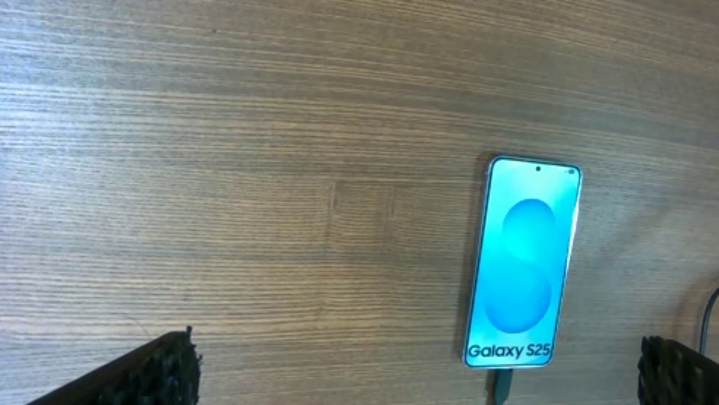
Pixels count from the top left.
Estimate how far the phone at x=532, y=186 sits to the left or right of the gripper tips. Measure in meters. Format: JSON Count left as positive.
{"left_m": -0.071}
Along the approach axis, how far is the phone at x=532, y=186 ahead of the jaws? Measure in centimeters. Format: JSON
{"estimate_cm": 21.7}
